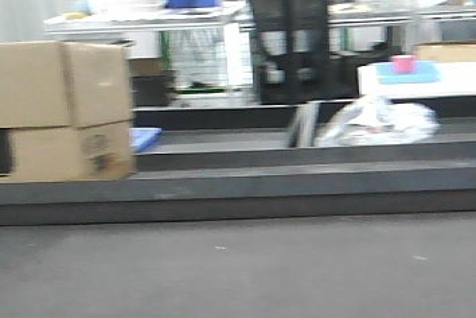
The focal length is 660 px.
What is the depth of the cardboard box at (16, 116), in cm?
100.7
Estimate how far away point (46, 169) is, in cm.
105.0
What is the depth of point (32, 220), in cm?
106.8
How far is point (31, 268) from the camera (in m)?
0.944
